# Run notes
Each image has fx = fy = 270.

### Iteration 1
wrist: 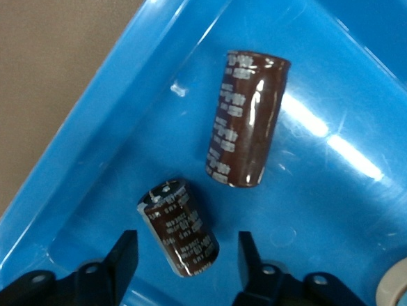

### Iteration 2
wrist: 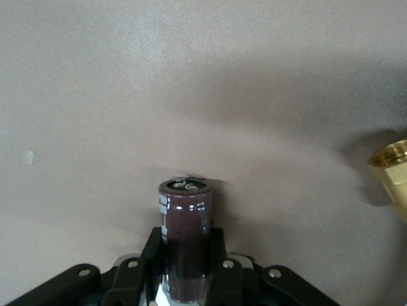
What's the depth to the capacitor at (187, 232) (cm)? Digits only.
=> 13.8
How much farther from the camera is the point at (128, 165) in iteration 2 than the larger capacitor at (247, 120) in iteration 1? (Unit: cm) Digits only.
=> 4.1
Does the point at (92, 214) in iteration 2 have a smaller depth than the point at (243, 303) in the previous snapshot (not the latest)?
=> no
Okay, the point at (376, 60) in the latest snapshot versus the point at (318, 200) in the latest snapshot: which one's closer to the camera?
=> point at (376, 60) in the latest snapshot
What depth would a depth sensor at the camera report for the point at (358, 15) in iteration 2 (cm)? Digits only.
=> 12.0
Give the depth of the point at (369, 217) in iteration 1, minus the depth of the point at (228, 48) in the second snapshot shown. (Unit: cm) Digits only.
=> 3.2
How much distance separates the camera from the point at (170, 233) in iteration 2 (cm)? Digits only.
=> 14.1
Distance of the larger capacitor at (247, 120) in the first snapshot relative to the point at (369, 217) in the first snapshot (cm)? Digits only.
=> 10.9
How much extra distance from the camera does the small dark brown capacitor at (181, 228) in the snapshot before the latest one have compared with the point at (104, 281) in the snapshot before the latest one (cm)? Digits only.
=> 2.9
